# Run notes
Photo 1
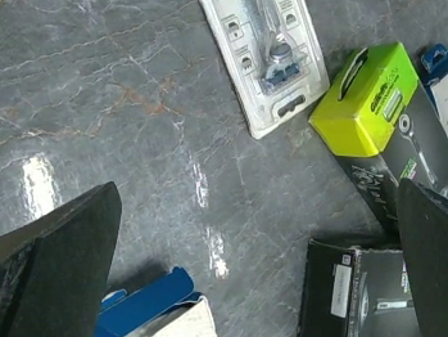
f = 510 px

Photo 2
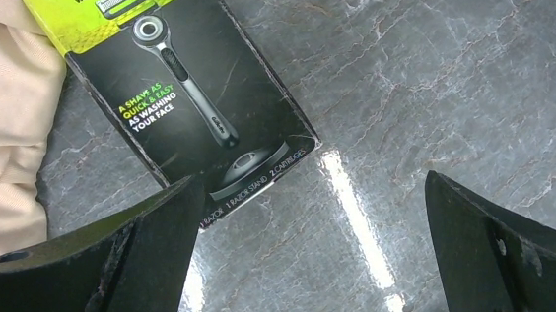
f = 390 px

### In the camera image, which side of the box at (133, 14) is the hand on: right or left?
Right

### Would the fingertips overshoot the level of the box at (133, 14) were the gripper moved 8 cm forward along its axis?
Nope

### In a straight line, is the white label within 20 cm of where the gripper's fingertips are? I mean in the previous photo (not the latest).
Nope

